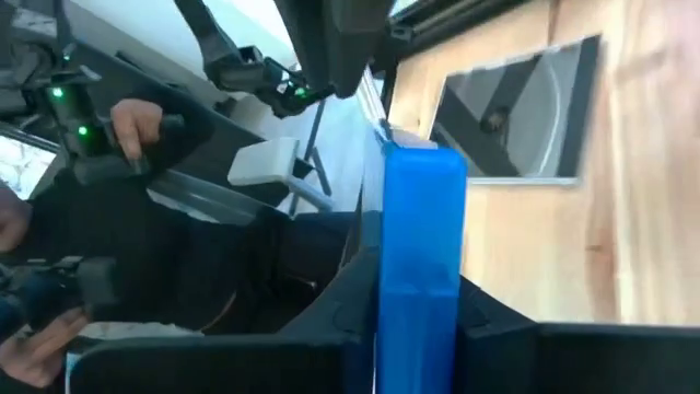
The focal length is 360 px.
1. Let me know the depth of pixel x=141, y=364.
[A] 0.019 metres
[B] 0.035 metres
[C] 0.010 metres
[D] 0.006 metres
B
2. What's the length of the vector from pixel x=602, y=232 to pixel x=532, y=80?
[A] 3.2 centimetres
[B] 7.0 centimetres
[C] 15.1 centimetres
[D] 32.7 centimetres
C
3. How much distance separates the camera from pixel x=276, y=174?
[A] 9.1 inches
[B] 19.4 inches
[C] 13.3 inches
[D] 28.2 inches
D
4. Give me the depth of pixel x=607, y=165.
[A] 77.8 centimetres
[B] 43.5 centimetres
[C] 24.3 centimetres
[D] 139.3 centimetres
C
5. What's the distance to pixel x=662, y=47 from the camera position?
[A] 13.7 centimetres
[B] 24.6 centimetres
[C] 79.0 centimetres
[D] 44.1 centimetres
B
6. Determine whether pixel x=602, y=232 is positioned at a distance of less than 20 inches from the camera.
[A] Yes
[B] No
A
